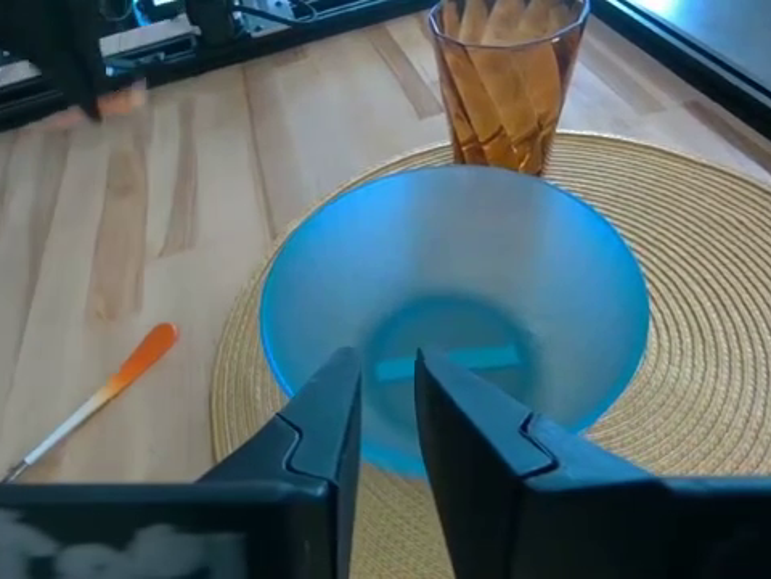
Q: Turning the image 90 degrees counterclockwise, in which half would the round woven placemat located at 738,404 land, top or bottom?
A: Top
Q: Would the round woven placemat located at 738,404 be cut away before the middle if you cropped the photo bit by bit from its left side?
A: No
